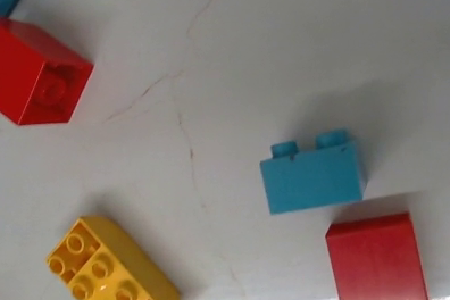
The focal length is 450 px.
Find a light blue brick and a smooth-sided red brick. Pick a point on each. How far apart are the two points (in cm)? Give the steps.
Light blue brick: pixel (311, 176), depth: about 14.8 cm
Smooth-sided red brick: pixel (377, 268), depth: about 16.3 cm
Gap in the image plane: about 4.3 cm
Depth gap = 16.3 - 14.8 = 1.5 cm
Total distance = sqrt(gap in the image plane^2 + depth gap^2) = sqrt(4.3^2 + 1.5^2) = 4.6 cm
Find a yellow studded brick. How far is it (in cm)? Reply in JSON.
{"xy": [115, 286], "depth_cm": 19.6}
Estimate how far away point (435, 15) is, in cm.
15.7
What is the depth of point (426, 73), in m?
0.16
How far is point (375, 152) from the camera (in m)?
0.17
